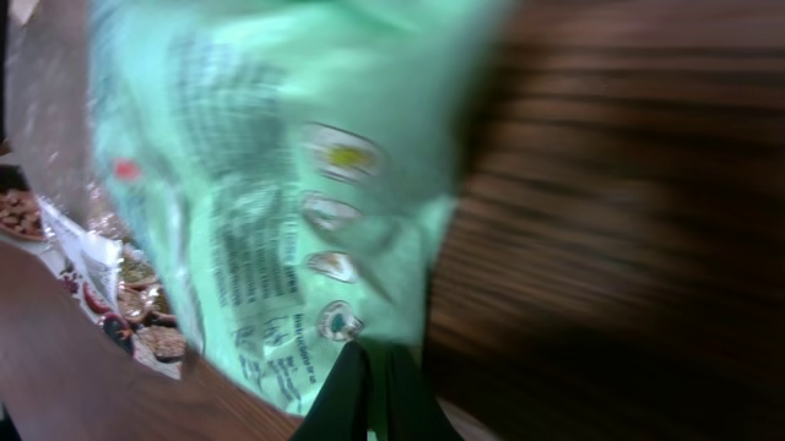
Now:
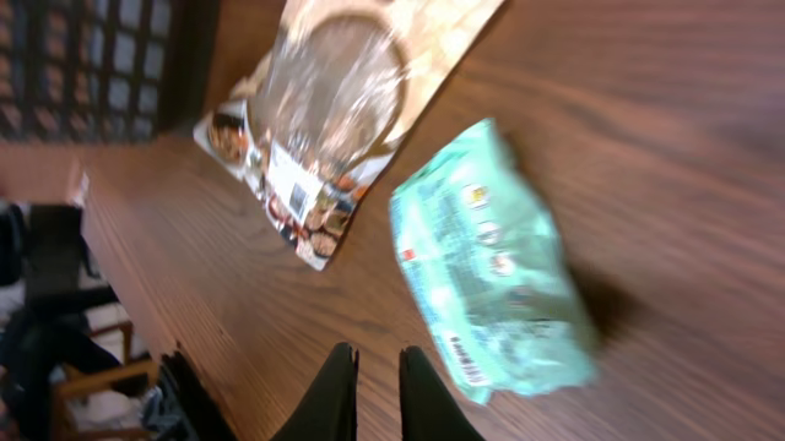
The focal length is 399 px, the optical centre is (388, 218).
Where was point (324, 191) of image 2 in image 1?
[128, 257]
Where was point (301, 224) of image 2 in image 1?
[120, 316]
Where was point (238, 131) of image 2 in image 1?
[29, 191]
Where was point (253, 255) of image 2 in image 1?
[115, 362]
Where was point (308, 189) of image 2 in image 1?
[100, 257]
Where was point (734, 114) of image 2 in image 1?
out of view
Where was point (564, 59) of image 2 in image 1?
out of view
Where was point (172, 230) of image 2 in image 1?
[42, 341]
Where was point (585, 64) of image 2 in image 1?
out of view
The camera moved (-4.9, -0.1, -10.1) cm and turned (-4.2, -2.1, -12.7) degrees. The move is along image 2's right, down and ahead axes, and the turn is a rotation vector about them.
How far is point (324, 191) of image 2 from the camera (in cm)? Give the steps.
Same point in image 1: (128, 257)
Lens distortion: small
Without the rotation = (128, 257) rotated by (4.2, 2.1, 12.7) degrees = (149, 172)
Disparity in x = 149 - 324 = -175 px
Pixels from centre = 149 - 388 = -239 px
Depth = (focal length * move right - pixels from centre * move ahead) / disparity = (399 * (-4.9) - (-239) * (-10.1)) / (-175) = (-1955.1 - 2413.9) / (-175) = -4369 / (-175) = 25.0 cm
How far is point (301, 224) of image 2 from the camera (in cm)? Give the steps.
Same point in image 1: (120, 316)
Lens distortion: small
Without the rotation = (120, 316) rotated by (4.2, 2.1, 12.7) degrees = (132, 226)
Disparity in x = 132 - 301 = -169 px
Pixels from centre = 132 - 388 = -256 px
Depth = (focal length * move right - pixels from centre * move ahead) / disparity = (399 * (-4.9) - (-256) * (-10.1)) / (-169) = (-1955.1 - 2585.6) / (-169) = -4540.7 / (-169) = 26.9 cm
